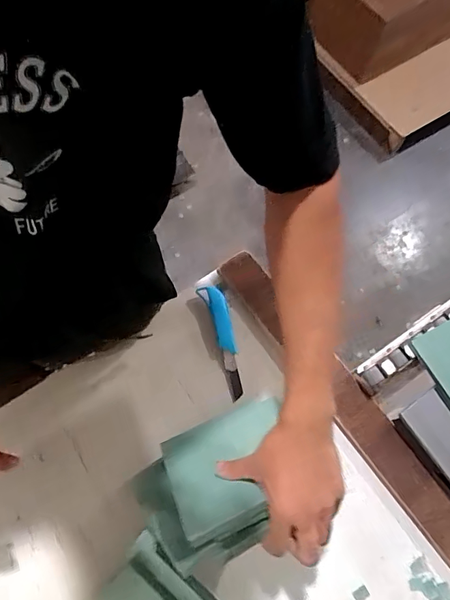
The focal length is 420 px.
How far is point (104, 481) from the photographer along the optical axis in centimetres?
64.9

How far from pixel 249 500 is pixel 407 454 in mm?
331

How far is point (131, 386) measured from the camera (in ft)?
2.31

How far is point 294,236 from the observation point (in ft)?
1.50

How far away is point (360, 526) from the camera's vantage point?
0.63m

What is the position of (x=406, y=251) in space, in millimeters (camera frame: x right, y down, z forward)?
(774, -205, 1816)

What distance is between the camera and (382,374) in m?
0.66

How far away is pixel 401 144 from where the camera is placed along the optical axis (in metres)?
1.90

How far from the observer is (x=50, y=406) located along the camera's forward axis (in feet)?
2.26

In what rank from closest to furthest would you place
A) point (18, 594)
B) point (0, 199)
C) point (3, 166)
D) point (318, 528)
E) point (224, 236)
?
point (3, 166) → point (0, 199) → point (318, 528) → point (18, 594) → point (224, 236)

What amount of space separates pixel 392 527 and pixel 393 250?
141.1cm

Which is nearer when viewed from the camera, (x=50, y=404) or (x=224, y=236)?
(x=50, y=404)

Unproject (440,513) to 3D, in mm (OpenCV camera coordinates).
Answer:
(322, 320, 636)

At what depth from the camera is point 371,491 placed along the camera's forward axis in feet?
2.14

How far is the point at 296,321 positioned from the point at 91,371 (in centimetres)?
40.6

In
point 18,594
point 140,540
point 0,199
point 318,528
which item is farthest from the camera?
point 18,594

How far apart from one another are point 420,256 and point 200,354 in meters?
1.42

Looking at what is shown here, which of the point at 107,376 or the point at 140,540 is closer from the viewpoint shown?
the point at 140,540

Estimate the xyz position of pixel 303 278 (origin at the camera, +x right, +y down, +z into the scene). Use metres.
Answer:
(0.083, -0.023, 0.453)

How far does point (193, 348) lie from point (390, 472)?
36.7 cm

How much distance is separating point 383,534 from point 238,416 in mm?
281

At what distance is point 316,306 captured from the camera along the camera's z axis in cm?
44.7

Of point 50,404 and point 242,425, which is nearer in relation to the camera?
point 242,425
